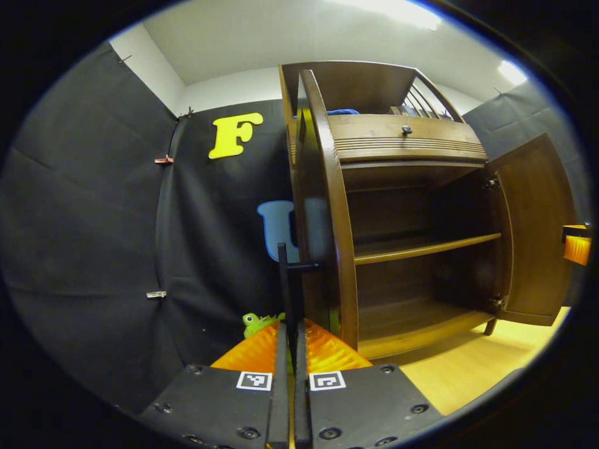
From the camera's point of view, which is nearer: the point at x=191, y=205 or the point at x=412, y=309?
the point at x=412, y=309
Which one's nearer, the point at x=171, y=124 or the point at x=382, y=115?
the point at x=382, y=115
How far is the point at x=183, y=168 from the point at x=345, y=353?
1102 millimeters
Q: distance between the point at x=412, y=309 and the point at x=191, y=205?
1113 millimeters
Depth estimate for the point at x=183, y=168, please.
886 millimeters
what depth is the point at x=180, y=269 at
791 millimeters
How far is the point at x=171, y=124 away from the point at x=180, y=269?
990 millimeters
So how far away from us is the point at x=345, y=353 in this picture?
78 millimeters
